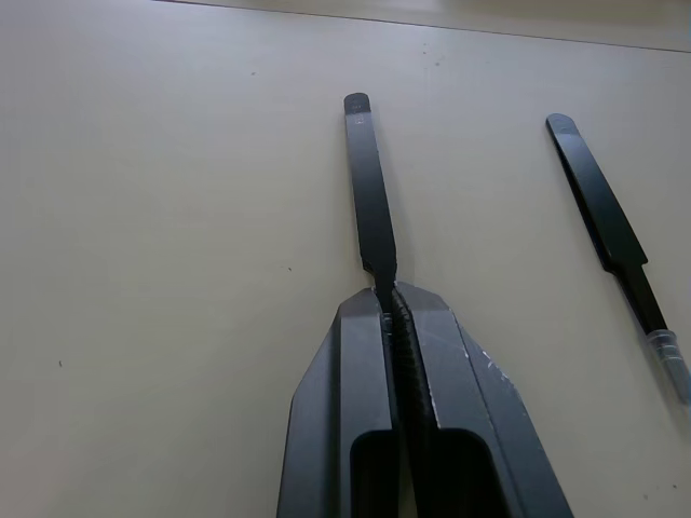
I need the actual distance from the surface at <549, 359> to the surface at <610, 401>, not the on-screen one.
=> 1.4 centimetres.
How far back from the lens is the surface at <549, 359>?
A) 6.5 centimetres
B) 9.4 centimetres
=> B
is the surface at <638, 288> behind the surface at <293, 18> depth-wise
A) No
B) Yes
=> A
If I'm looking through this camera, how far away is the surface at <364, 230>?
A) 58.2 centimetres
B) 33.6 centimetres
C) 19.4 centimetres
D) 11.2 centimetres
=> D
